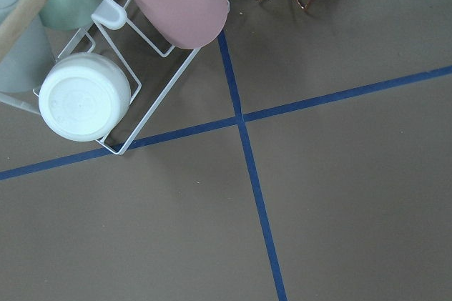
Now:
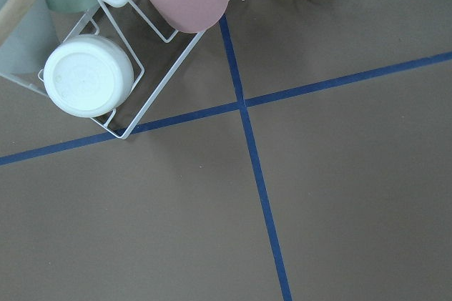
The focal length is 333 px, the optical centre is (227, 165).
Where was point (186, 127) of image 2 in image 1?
[183, 142]
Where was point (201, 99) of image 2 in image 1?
[199, 114]
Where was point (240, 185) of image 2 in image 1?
[239, 201]
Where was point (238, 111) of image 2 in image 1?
[236, 126]
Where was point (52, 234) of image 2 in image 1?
[48, 251]
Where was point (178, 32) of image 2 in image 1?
[175, 47]
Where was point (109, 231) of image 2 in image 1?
[106, 248]
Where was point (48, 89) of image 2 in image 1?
[43, 113]
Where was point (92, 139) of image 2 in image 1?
[88, 154]
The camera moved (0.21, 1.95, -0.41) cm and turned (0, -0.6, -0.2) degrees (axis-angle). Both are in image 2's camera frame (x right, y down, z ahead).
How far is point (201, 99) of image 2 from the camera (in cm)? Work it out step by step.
Match in image 1: (199, 114)
Lens distortion: small
Without the rotation = (199, 114) rotated by (0, 0.6, 0.2) degrees = (203, 114)
Shift in y = 114 − 99 = 15 px
Pixels from centre = 114 − 165 = -51 px
Depth = (focal length × move down − pixels from centre × move ahead) ÷ shift = (333 × 1.95 − (-51) × (-0.41)) ÷ 15 = (649.35 − 20.91) ÷ 15 = 628.44 ÷ 15 = 41.9 cm
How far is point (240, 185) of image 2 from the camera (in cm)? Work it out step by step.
Match in image 1: (239, 201)
Lens distortion: small
Without the rotation = (239, 201) rotated by (0, 0.6, 0.2) degrees = (242, 201)
Shift in y = 201 − 185 = 16 px
Pixels from centre = 201 − 165 = 36 px
Depth = (focal length × move down − pixels from centre × move ahead) ÷ shift = (333 × 1.95 − 36 × (-0.41)) ÷ 16 = (649.35 − (-14.76)) ÷ 16 = 664.11 ÷ 16 = 41.5 cm
